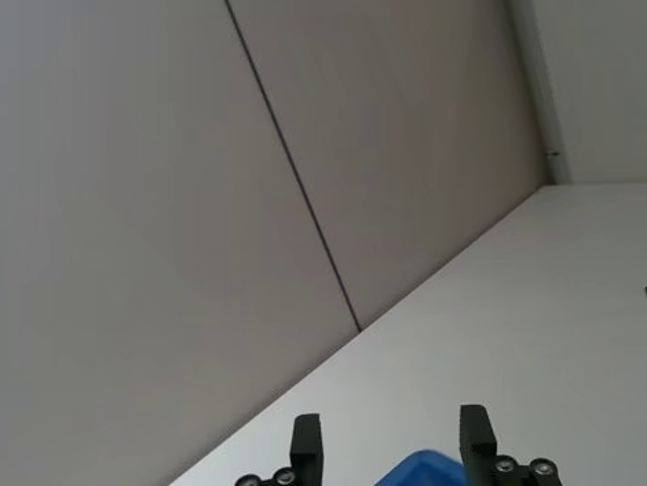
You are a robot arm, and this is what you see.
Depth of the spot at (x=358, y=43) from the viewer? 0.610 metres, roughly.
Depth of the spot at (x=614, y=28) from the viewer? 0.659 metres, roughly.
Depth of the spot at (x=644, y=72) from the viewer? 0.653 metres, roughly.
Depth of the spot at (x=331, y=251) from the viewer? 0.601 metres, roughly.
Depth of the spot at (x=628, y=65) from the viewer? 0.665 metres, roughly.
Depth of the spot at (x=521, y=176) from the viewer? 0.812 metres, roughly.
